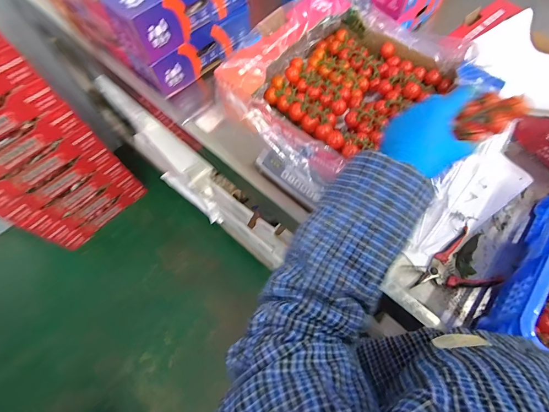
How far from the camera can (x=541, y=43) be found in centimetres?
77.3

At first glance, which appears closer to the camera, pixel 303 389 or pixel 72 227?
pixel 303 389

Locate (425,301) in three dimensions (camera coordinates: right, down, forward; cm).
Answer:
(28.0, 17.5, 55.0)

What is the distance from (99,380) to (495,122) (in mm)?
1516

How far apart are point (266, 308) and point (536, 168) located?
72.0 centimetres

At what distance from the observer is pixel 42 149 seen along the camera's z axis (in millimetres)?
1129

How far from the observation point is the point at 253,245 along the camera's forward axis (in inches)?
46.84

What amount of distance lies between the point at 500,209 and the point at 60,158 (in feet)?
4.455

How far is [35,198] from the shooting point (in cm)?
124.9

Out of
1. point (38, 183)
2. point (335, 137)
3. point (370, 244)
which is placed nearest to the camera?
point (370, 244)

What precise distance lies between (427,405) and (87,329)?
1535 millimetres

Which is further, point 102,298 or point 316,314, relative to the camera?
point 102,298

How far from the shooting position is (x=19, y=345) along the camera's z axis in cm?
130.3

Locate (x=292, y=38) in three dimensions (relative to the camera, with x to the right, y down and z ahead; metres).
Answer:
(0.034, -0.289, 0.542)

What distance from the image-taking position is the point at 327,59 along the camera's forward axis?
0.588 meters

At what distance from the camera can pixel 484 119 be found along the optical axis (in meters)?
0.328

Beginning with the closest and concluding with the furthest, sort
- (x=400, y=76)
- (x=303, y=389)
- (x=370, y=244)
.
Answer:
(x=303, y=389), (x=370, y=244), (x=400, y=76)

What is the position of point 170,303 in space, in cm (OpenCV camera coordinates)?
(-44.5, 42.9, 144.1)

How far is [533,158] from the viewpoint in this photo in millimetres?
660

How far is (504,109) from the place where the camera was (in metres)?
0.320

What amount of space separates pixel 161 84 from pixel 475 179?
2.384 ft

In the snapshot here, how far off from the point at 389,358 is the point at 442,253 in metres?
0.316
